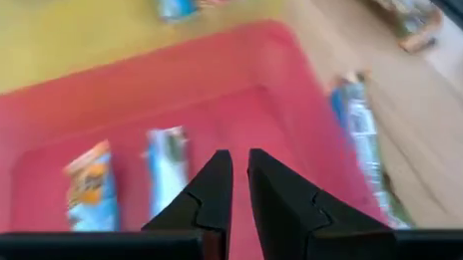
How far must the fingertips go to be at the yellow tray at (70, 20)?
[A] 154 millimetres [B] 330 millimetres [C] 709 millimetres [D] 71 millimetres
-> [B] 330 millimetres
